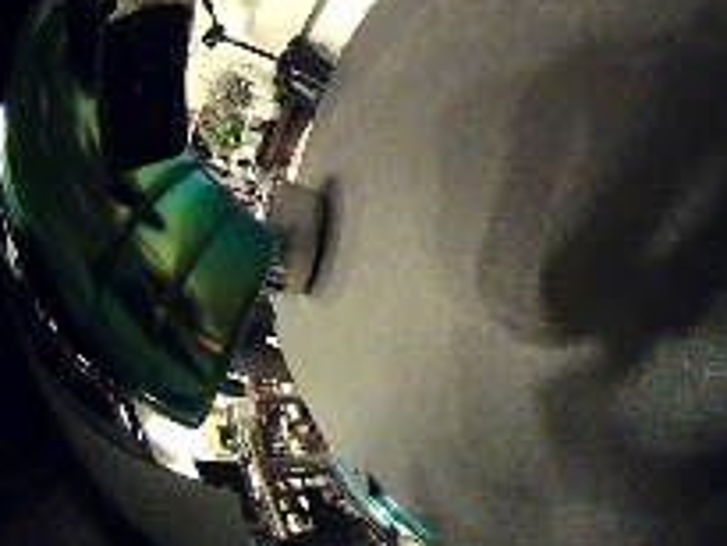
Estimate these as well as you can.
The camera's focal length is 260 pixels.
**Question:** Estimate how far from the lens the surface at (462, 235) is. A rough figure will do.
**Answer:** about 15cm

**Question:** Find the depth of the surface at (349, 374). A rough figure will do.
**Answer:** about 28cm

**Question:** How far off is the surface at (391, 83) from whoever took this picture? A rough figure will do.
**Answer:** about 28cm

**Question:** Which one is less deep in the scene, the surface at (647, 324) or the surface at (388, 338)?
**Answer:** the surface at (647, 324)

**Question:** need distance the surface at (672, 327) to the surface at (388, 338)
A rough figure will do.
**Answer:** about 18cm

**Question:** depth from camera for the surface at (672, 327)
A rough figure will do.
**Answer:** about 5cm

**Question:** How far does the surface at (647, 324) sit from the surface at (395, 23)? A rough figure will do.
**Answer:** about 52cm

**Question:** What's the depth of the surface at (395, 23) in this frame? A rough figure will do.
**Answer:** about 33cm

